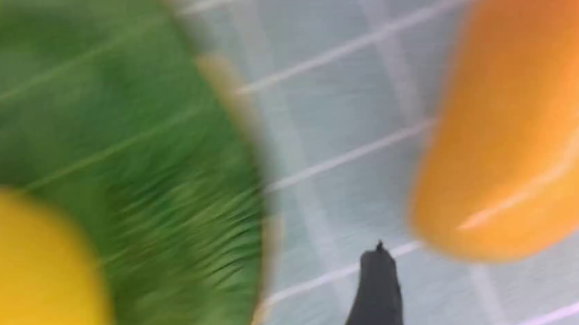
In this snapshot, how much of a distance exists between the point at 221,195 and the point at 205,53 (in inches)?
2.30

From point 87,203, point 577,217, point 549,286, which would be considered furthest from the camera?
point 87,203

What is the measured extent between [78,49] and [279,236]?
0.367 feet

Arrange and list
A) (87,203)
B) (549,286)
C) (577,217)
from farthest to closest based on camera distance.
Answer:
(87,203) > (549,286) > (577,217)

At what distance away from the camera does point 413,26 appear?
0.235m

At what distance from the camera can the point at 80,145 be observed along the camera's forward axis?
0.261 meters

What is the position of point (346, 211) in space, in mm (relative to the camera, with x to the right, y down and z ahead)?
(22, 19, 239)

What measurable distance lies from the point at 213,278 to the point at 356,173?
6.9 cm

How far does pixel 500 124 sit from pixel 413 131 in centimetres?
5.0

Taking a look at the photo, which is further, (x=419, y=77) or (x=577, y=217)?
(x=419, y=77)

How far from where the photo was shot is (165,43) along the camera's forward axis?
239 millimetres

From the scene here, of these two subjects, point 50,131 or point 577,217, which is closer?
point 577,217

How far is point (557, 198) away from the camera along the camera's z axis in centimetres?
18.3

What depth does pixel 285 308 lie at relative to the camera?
24.4 cm

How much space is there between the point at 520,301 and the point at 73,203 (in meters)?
0.179

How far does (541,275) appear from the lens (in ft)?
0.737

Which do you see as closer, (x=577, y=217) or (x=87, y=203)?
(x=577, y=217)

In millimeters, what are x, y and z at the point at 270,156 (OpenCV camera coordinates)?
(-8, -2, 246)

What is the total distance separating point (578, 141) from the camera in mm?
180

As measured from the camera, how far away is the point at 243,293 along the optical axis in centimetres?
23.1

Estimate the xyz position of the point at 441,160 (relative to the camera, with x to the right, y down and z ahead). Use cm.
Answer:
(4.9, -0.1, 20.0)

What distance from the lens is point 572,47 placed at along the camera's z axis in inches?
7.00

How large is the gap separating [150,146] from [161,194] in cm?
2.0
